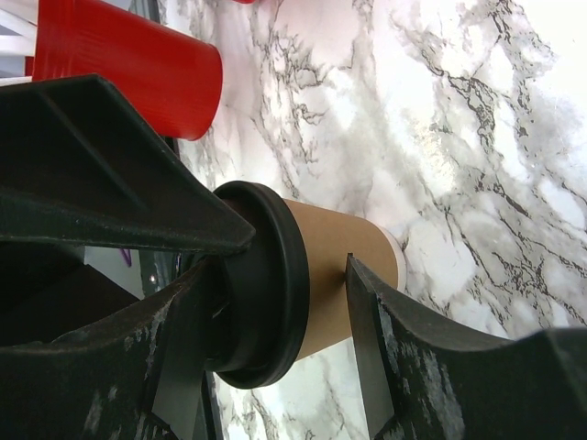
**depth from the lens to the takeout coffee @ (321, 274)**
It's roughly 140 mm from the lens.

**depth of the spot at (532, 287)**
It's roughly 152 mm from the lens.

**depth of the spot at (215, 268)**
It's roughly 142 mm from the lens.

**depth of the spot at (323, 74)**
It's roughly 253 mm from the lens.

